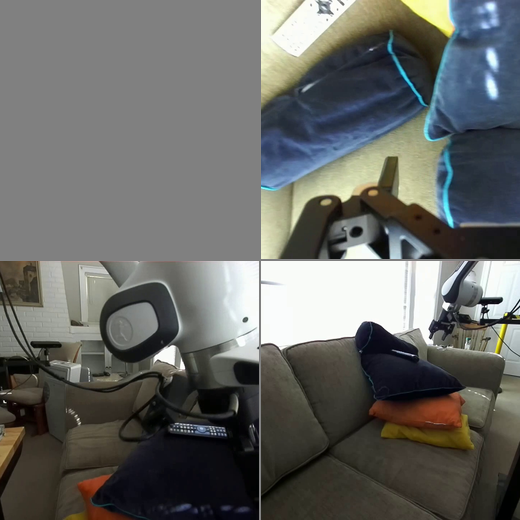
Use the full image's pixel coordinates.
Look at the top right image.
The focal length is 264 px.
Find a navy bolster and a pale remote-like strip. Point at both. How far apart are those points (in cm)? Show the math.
Navy bolster: at (332, 111), depth ≈ 48.1 cm
Pale remote-like strip: at (311, 25), depth ≈ 47.6 cm
Difference in the image plane ≈ 15.9 cm
Depth difference = 48.1 - 47.6 = 0.5 cm
Straight-line distance = sqrt(difference in the image plane^2 + depth difference^2) = sqrt(15.9^2 + 0.5^2) = 15.9 cm
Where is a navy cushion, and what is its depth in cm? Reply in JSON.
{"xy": [494, 179], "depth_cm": 30.0}
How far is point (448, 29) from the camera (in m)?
0.459
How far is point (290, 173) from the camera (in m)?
0.538
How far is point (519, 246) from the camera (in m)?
0.087
